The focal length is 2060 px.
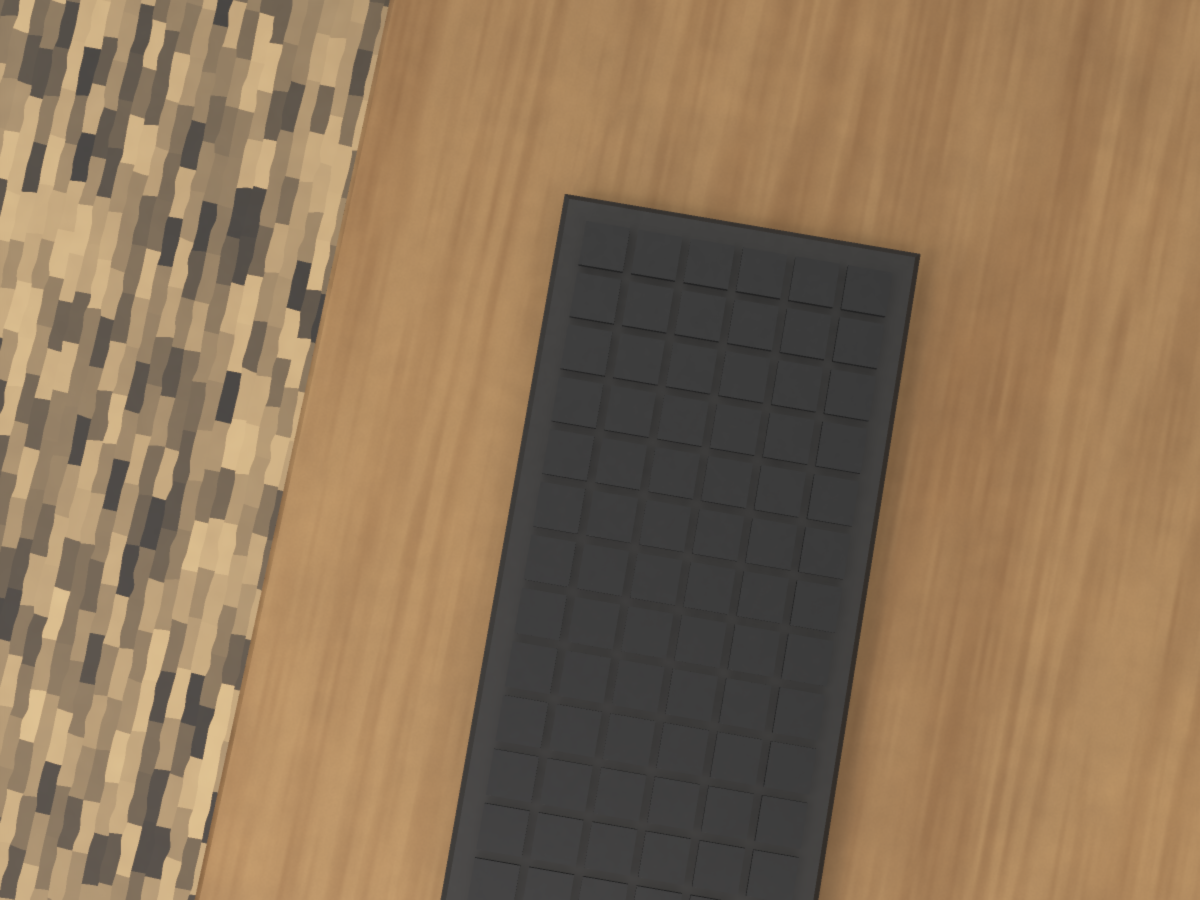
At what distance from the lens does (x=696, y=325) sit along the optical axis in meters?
0.733

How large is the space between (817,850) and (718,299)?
7.75 inches

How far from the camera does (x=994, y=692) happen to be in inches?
29.04

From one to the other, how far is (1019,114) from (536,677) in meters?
0.272

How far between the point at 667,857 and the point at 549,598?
0.324ft

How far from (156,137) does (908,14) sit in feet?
3.433

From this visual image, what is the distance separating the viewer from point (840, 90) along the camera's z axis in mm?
759

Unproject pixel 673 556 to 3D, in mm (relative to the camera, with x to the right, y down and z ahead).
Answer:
(26, 38, 728)

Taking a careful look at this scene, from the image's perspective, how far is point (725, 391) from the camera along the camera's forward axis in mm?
731

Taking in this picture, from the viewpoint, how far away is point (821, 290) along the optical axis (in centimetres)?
73.5

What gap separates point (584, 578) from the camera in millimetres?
724

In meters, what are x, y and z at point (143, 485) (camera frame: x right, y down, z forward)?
(-0.368, 0.029, 1.660)

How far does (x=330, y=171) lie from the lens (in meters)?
1.686

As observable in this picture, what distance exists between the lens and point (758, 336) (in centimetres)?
73.3

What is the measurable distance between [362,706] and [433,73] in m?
0.233

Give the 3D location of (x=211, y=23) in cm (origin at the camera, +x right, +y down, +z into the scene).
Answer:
(-32.0, -35.2, 169.8)

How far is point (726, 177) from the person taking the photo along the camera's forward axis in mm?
756

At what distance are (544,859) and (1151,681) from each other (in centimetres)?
22.6
